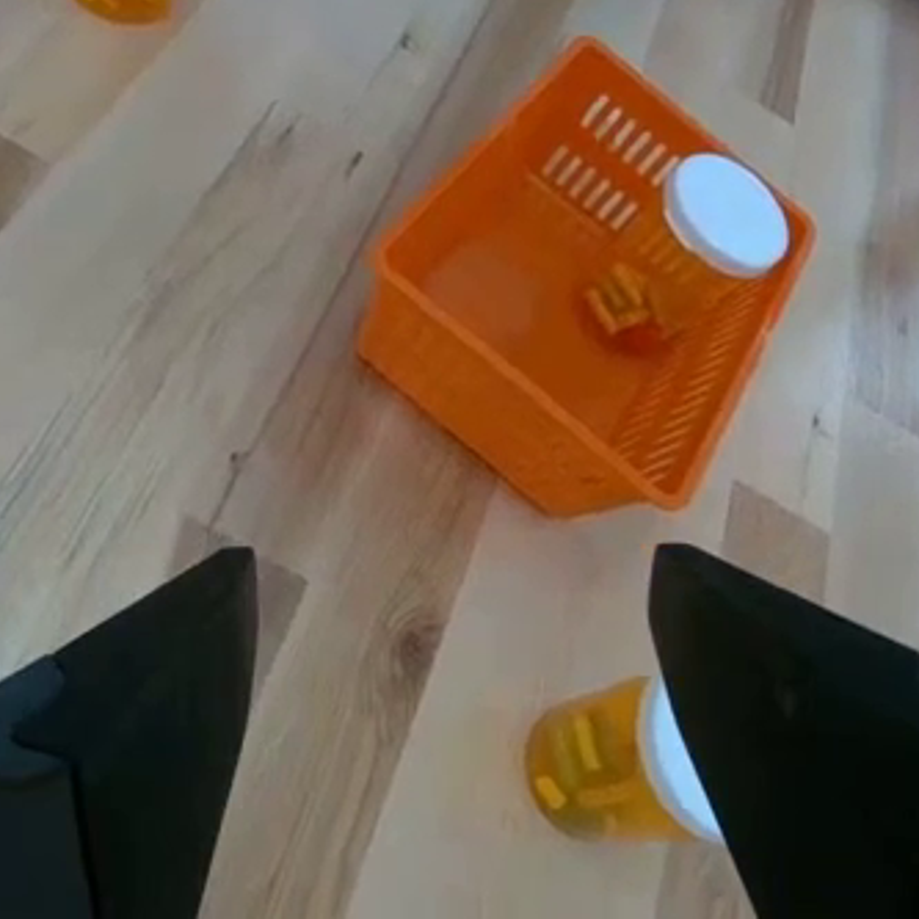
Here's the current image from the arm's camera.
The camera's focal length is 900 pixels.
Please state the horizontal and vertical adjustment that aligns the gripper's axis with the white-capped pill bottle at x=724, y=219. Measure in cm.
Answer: right: 10.1, up: 2.1
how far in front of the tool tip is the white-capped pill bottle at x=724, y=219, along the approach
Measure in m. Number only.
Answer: 0.201
